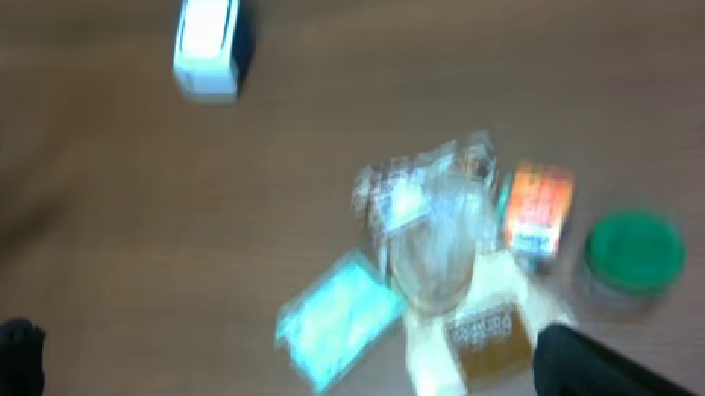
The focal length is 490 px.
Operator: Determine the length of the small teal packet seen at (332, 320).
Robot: 12.4 cm
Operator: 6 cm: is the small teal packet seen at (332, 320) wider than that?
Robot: yes
